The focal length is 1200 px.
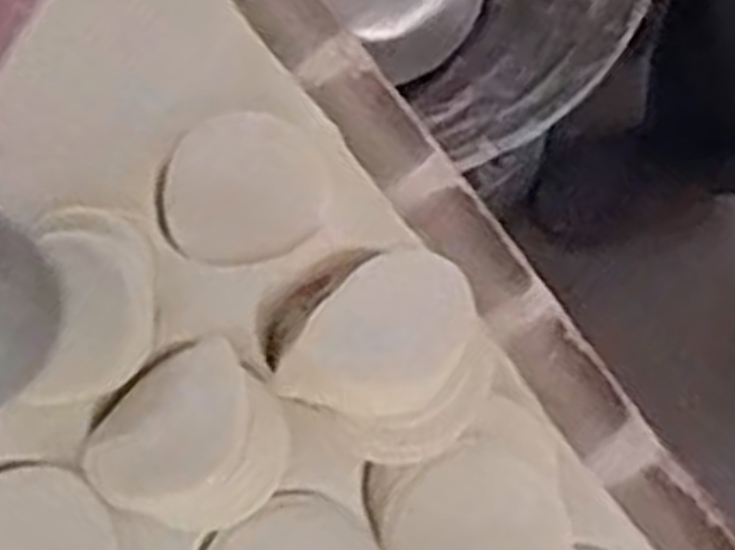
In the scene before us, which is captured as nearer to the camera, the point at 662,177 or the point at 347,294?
the point at 347,294

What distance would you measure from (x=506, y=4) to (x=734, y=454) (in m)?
0.558

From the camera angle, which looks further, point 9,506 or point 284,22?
point 284,22

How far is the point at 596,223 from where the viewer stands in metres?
1.269

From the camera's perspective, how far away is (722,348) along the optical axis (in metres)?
1.260

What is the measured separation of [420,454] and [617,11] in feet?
1.817

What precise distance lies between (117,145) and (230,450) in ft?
0.443

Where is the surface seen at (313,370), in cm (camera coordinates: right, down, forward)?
(-2.0, 3.5, 44.6)

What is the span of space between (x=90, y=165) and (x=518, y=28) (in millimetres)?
562

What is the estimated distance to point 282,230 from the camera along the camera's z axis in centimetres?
46.9

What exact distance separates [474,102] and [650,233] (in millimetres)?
406

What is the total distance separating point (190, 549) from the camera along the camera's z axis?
0.436 metres

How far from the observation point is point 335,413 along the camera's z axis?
17.15 inches

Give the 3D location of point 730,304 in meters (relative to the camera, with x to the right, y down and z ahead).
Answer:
(0.385, 0.032, 1.258)

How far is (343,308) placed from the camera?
0.458 metres

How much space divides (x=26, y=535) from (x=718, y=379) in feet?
3.130

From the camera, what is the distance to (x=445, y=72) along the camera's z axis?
0.978 m

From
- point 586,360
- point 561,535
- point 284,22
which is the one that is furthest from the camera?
point 284,22

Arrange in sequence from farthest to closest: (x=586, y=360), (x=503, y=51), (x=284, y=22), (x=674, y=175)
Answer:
1. (x=674, y=175)
2. (x=503, y=51)
3. (x=284, y=22)
4. (x=586, y=360)

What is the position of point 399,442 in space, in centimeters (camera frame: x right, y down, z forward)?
(1.2, 5.9, 43.1)

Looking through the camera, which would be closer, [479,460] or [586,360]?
[479,460]

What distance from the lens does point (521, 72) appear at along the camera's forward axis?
93.6cm

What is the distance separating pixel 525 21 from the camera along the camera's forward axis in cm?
96.4
